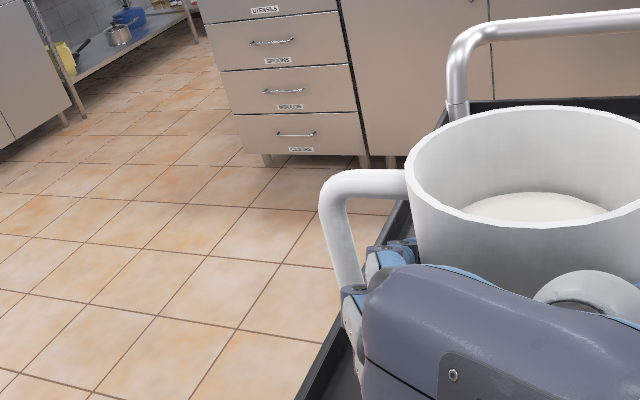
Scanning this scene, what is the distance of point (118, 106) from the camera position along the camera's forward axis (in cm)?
365.9

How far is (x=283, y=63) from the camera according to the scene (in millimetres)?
2111

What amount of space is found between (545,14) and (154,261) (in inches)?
59.57

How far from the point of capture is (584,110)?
214mm

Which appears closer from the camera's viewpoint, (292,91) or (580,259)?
(580,259)

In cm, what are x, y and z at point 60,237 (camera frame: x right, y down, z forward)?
(-106.6, 15.4, 238.6)

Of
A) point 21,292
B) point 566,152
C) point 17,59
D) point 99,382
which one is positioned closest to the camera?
point 566,152

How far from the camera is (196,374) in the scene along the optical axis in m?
1.58

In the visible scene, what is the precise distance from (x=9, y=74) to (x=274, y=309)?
228.4 cm

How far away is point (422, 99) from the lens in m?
1.98

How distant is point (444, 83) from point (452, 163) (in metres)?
1.76

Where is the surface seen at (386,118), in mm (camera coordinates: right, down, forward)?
(237, -291, 2073)

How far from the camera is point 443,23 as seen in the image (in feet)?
5.91

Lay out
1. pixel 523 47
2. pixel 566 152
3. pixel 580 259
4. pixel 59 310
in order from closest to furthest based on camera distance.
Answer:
pixel 580 259, pixel 566 152, pixel 523 47, pixel 59 310

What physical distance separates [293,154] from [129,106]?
1718 millimetres

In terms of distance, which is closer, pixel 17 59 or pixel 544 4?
pixel 544 4

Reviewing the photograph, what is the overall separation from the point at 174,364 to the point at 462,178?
1540 mm

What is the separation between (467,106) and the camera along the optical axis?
603mm

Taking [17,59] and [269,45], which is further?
[17,59]

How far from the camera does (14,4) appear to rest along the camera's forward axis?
3114 millimetres

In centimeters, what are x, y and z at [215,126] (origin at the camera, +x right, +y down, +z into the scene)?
(-54.6, -38.4, 303.6)

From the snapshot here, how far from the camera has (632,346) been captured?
0.367ft

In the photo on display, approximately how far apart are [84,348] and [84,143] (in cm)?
176.4
